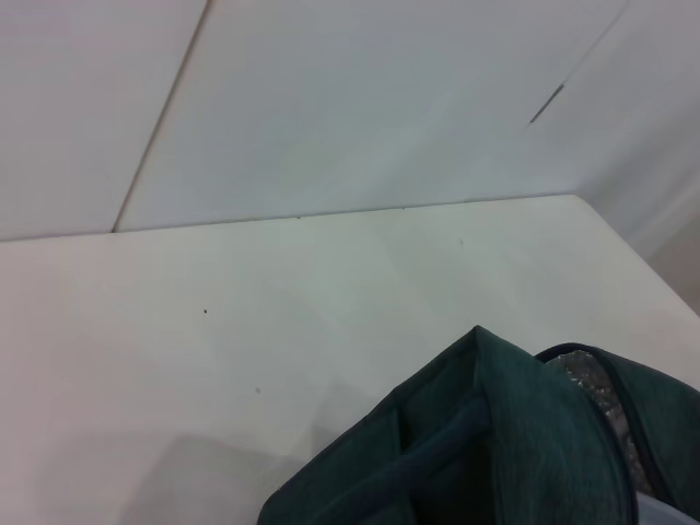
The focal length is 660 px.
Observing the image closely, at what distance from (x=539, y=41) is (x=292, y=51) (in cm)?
23.0

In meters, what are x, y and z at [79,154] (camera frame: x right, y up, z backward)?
(-0.132, 0.056, -0.337)

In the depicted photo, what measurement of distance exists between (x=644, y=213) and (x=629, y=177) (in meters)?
0.274

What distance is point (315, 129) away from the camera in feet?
1.421

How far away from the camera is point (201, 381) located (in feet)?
1.191

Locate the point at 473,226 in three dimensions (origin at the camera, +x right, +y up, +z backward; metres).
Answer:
(0.126, 0.038, -0.648)

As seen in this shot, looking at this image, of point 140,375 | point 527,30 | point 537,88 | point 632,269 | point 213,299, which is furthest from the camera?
point 632,269

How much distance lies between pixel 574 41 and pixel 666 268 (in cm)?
115.0

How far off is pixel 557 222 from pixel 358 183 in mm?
336

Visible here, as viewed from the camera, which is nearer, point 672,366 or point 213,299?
point 213,299

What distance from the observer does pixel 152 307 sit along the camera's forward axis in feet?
1.245

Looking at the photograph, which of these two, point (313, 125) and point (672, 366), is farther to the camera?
point (672, 366)

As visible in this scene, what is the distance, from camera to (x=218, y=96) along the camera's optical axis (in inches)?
14.19

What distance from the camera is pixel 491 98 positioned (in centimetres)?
53.6

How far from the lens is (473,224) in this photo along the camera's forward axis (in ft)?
2.137

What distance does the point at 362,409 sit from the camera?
1.347 ft

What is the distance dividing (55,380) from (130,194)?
11.6 cm

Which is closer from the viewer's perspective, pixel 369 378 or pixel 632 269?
pixel 369 378

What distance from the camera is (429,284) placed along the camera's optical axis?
0.542 m

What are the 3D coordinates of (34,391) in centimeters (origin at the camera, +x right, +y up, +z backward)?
(-14.3, -5.8, -31.1)

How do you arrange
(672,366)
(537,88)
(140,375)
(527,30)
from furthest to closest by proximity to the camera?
1. (672,366)
2. (537,88)
3. (527,30)
4. (140,375)

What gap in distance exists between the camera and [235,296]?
1.376ft

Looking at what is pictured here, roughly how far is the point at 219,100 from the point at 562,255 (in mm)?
467
